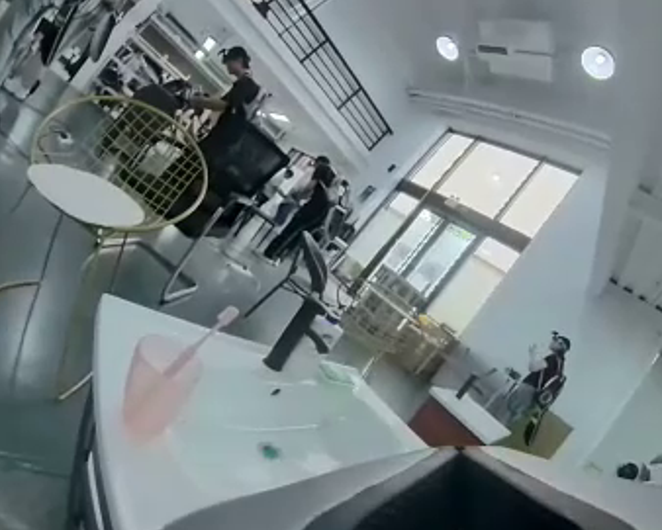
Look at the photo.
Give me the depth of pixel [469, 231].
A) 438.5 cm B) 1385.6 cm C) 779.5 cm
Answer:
A) 438.5 cm
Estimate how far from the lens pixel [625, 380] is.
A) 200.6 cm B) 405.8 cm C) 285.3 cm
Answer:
A) 200.6 cm
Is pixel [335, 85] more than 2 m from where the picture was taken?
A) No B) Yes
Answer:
B) Yes
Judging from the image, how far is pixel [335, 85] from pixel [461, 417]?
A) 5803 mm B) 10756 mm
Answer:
A) 5803 mm
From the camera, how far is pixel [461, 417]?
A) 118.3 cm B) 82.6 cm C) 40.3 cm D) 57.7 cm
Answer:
A) 118.3 cm
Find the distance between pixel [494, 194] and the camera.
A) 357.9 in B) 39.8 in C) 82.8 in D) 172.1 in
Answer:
D) 172.1 in
